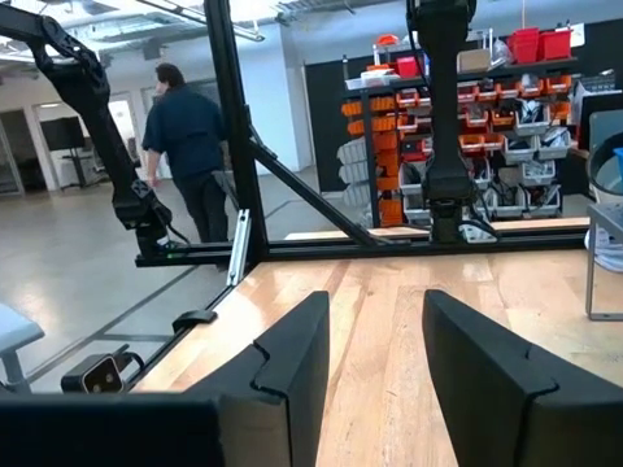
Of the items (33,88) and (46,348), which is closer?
(46,348)

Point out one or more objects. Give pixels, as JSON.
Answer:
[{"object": "person", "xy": [191, 135]}]

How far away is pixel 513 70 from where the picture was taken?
2.009 m

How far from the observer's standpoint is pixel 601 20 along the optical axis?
12.121ft

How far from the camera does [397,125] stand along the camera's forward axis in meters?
2.450

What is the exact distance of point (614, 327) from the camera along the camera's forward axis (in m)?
0.449

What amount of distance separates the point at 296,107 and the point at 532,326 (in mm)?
4623

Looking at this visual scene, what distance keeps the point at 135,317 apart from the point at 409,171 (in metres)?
1.824

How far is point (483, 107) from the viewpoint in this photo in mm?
2107

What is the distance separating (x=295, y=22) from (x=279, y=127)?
1.155 metres

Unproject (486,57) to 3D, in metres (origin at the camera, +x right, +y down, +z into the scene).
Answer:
(0.876, -0.880, 2.042)

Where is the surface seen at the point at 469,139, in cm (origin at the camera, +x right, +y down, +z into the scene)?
(83.7, -49.8, 217.1)

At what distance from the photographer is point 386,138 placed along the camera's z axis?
2.550 metres

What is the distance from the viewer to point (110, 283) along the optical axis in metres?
3.012

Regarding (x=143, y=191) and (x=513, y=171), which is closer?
(x=143, y=191)

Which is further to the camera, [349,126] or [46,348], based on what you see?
[349,126]

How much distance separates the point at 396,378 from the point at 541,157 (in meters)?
2.046

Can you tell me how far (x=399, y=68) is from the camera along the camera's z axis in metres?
2.440
